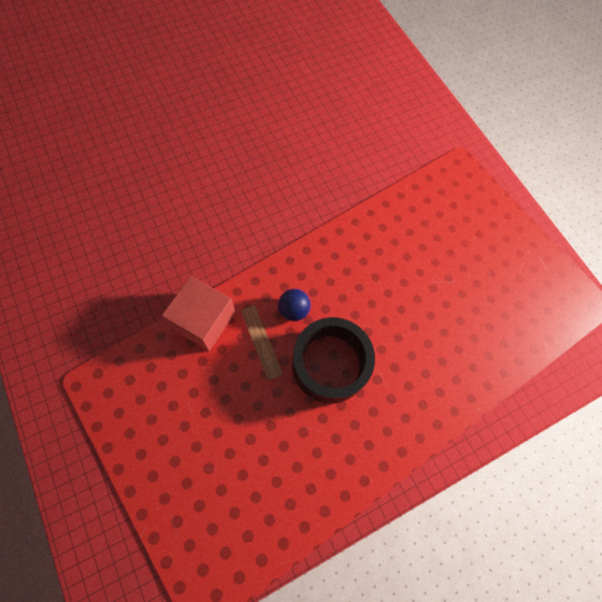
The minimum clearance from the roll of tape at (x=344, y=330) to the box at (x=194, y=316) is 93 mm.
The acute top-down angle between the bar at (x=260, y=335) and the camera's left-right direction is 67°.
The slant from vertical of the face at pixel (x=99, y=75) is 90°.
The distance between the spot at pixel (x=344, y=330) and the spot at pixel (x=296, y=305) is 67 mm.
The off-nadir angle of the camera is 21°.
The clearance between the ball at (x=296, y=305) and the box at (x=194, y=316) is 56 mm.
